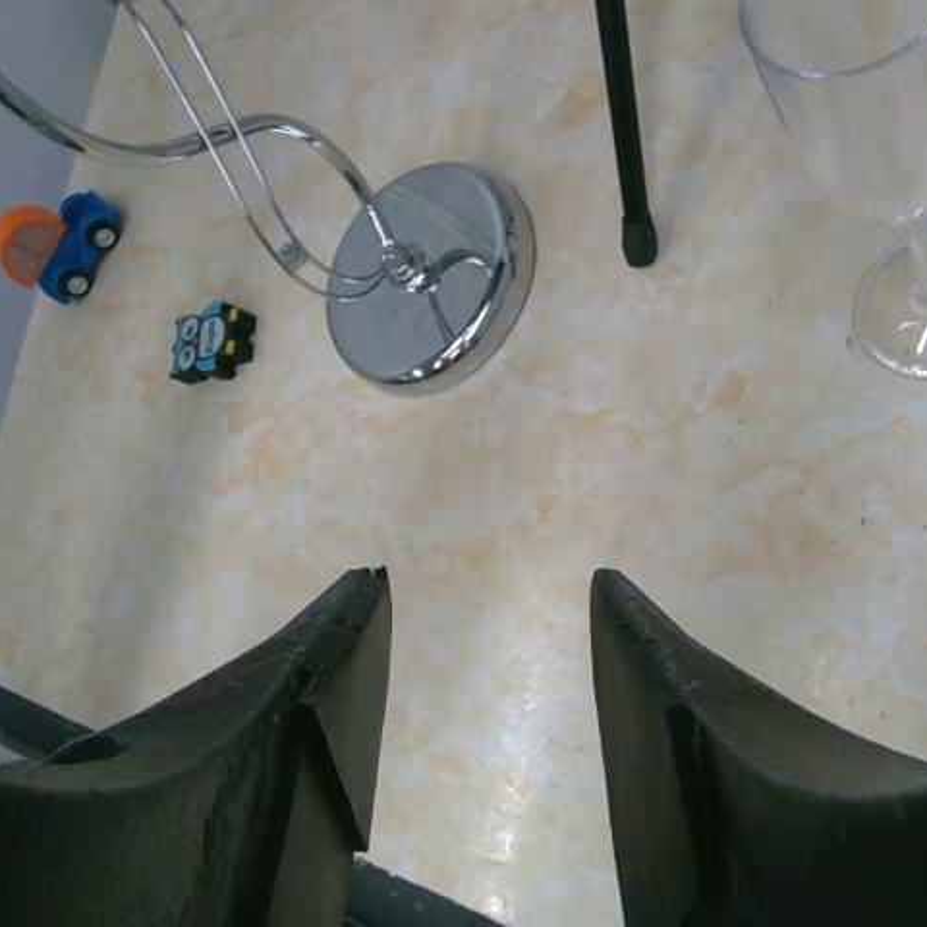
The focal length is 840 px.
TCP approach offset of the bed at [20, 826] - Not visible.
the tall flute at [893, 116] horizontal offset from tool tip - Right: 97 millimetres.
